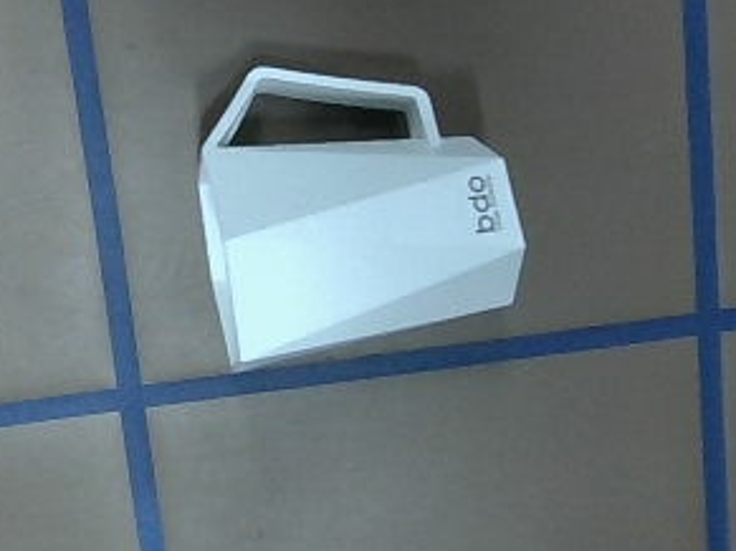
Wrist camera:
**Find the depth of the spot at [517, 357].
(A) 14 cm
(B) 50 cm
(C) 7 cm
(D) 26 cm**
B

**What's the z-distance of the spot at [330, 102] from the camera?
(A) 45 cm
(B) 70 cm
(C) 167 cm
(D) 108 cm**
A

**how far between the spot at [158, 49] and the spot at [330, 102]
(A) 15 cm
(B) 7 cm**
B

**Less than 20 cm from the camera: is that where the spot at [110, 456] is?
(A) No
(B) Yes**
A

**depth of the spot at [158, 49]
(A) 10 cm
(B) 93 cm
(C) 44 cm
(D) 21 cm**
C

